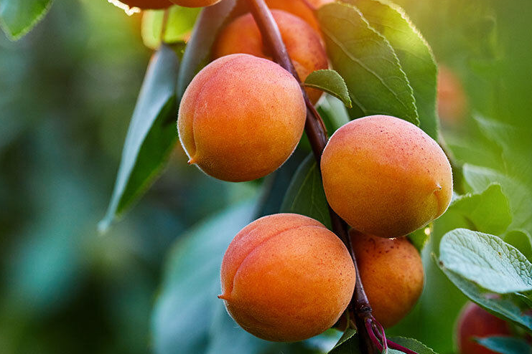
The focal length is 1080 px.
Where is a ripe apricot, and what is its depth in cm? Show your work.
Location: (286, 278)
Opposite edges: (220, 281), (352, 274)
Apparent size = sqrt((352 - 220)^2 + (281 - 274)^2) = 132 px
True size: about 4.2 cm
Depth = focal length * true size / apparent size = 1080 * 4.2 / 132 = 34.4 cm
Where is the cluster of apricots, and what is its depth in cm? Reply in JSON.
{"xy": [240, 72], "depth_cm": 35.5}
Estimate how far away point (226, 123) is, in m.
0.35
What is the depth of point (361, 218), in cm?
34.4
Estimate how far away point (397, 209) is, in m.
0.34
